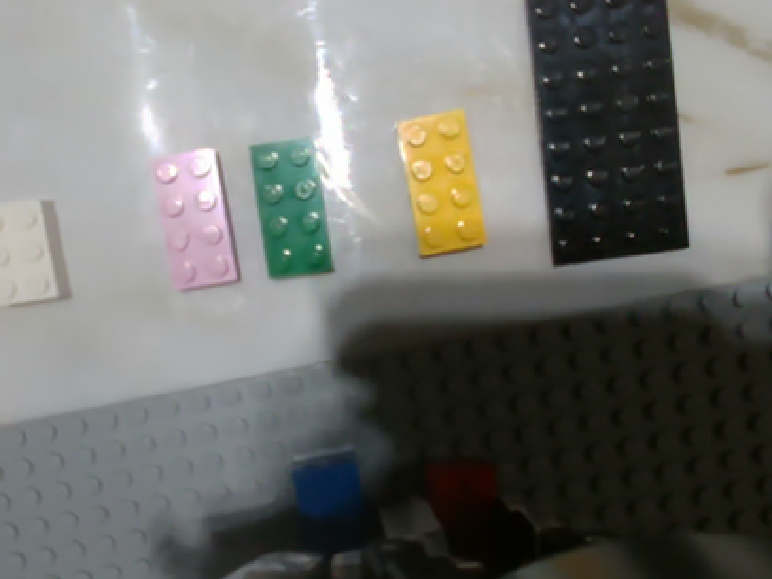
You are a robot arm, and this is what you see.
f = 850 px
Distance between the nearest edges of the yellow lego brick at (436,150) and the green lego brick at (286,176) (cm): 2.0
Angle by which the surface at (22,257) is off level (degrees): 4
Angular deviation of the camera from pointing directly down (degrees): 5
